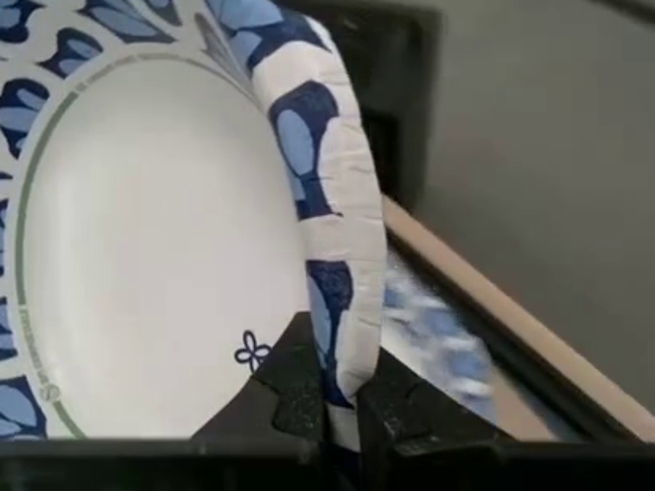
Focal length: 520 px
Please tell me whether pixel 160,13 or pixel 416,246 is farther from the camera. pixel 416,246
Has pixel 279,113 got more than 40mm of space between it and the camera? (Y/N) Y
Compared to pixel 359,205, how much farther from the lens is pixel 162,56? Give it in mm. roughly 62mm
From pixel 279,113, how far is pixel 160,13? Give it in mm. roughly 71mm
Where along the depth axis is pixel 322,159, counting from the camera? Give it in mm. roughly 81mm
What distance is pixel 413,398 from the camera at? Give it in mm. roughly 70mm
